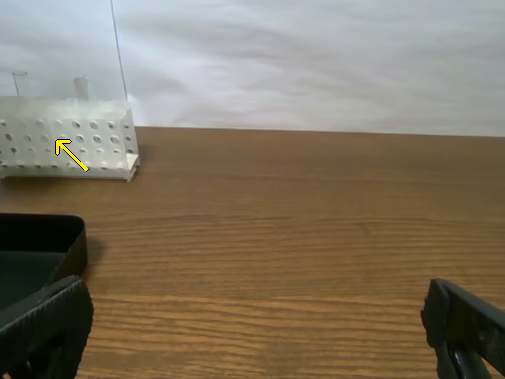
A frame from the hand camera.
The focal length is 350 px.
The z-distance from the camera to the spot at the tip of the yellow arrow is 445mm.
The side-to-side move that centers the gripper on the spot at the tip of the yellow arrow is 265mm to the left.
